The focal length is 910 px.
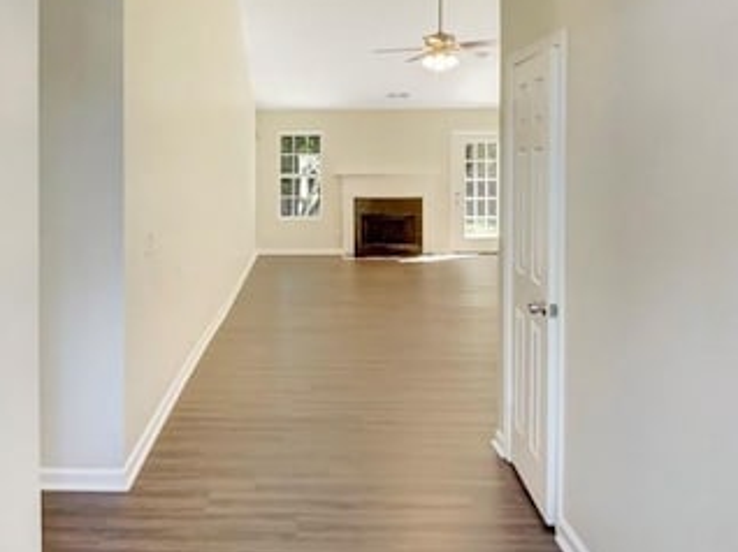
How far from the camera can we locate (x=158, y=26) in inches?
185

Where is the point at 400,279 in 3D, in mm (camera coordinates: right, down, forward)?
(377, 42, 11552)

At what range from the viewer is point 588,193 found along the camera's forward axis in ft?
10.5

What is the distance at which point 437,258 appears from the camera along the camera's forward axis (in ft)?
47.0

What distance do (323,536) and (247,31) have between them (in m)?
8.25

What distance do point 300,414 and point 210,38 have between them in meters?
3.38

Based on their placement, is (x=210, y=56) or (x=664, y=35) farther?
(x=210, y=56)

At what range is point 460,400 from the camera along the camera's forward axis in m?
5.66

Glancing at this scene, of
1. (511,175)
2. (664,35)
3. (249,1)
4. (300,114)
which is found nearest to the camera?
(664,35)

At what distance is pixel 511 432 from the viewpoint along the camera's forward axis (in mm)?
4421

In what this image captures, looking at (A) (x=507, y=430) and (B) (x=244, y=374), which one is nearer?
(A) (x=507, y=430)

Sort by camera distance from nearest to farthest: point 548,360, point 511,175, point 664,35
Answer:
1. point 664,35
2. point 548,360
3. point 511,175

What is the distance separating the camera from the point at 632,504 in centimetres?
280

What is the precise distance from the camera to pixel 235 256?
995 centimetres

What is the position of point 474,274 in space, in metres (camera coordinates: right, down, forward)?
(1.37, -0.02, 12.13)

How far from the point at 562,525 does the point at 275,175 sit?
11746 millimetres

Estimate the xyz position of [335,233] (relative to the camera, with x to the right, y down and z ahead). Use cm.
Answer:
(-57, -71, 1493)

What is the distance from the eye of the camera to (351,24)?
35.0ft

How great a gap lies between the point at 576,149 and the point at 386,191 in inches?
452

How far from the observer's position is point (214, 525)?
360 cm

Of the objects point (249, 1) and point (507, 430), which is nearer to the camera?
point (507, 430)

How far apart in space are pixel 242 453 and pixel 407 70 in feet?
28.9

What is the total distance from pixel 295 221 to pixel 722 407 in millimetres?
12896
